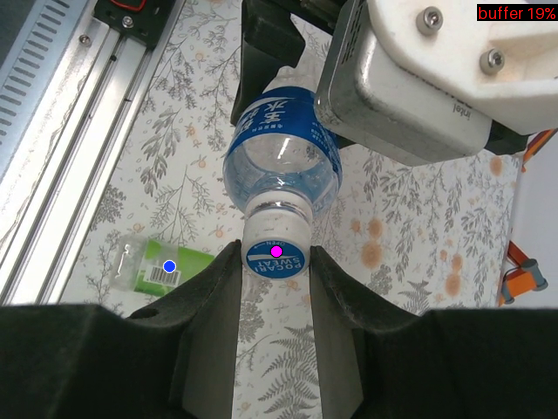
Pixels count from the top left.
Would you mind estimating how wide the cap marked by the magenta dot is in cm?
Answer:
2.7 cm
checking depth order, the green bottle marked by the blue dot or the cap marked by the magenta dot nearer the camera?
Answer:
The cap
